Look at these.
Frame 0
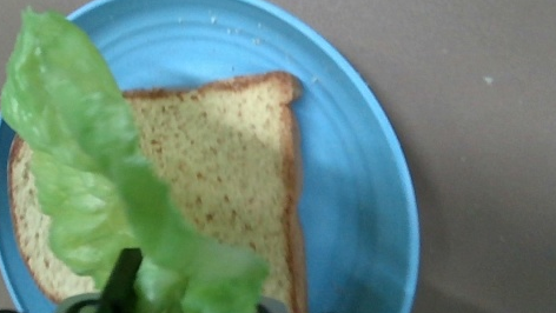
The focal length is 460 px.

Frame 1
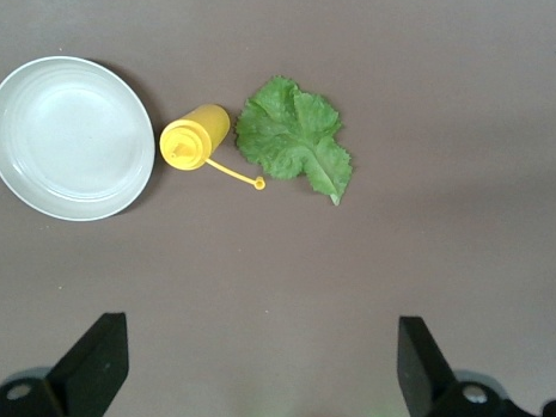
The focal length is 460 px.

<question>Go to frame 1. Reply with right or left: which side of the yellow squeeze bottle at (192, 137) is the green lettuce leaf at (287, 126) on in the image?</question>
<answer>right</answer>
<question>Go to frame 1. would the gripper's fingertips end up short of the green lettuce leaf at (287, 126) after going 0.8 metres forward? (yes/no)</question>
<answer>No</answer>
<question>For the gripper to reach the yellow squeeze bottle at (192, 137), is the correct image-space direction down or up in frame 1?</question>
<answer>up</answer>
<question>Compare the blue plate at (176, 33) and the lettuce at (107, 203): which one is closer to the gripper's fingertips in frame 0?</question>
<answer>lettuce</answer>
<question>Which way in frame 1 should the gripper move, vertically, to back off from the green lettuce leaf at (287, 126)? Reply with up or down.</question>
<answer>down</answer>
